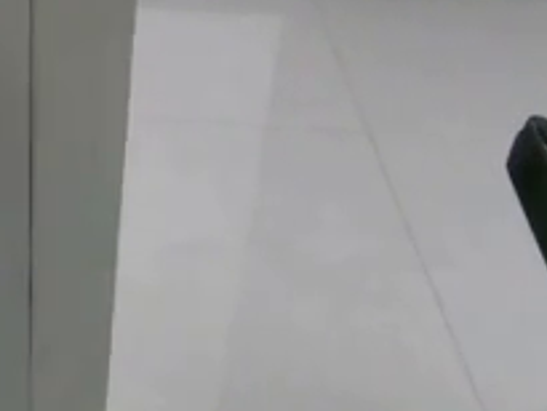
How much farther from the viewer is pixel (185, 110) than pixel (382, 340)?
0.31 meters

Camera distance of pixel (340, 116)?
1.34 meters

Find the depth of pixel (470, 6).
1.73 meters

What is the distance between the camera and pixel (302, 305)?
1.00 meters

